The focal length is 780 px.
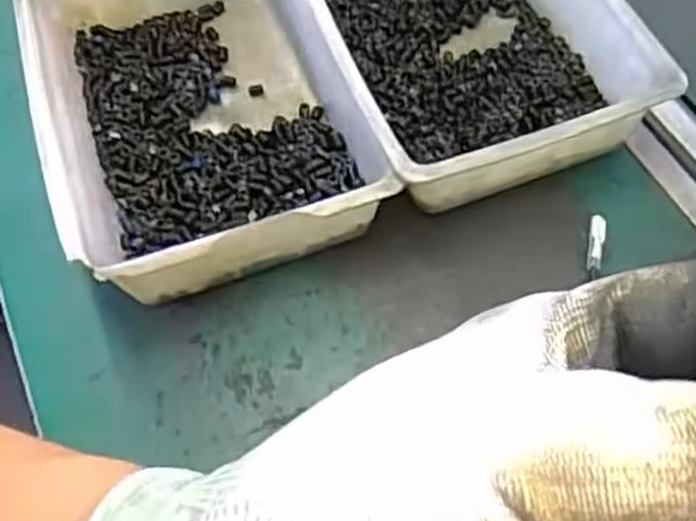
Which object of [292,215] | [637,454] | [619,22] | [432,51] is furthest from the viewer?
[432,51]

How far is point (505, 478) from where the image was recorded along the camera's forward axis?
0.341ft

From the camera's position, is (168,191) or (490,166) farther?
(168,191)

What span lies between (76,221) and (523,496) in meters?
0.262

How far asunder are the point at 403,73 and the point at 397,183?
0.094 meters

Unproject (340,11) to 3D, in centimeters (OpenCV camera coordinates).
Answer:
(-0.4, -13.5, 41.7)

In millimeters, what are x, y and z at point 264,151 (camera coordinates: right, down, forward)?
(-41, -54, 388)

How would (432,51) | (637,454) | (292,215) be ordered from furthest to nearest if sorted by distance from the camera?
(432,51), (292,215), (637,454)

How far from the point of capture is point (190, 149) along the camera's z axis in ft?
1.288

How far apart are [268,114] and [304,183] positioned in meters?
0.056

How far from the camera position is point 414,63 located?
1.303 feet

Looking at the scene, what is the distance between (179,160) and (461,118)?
0.140 meters

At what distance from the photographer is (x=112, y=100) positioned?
1.351 feet

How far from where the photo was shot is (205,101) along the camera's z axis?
41.7 cm

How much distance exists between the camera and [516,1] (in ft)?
1.393

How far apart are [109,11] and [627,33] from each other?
0.279m

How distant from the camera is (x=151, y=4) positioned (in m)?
0.441

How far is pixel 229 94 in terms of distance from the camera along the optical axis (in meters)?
0.421

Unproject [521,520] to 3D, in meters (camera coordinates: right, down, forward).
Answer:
(0.023, 0.034, 0.104)

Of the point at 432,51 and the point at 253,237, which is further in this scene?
the point at 432,51

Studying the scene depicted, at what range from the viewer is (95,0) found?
43.3 centimetres

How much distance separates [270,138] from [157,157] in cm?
5.6

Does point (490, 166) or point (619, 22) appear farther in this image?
point (619, 22)
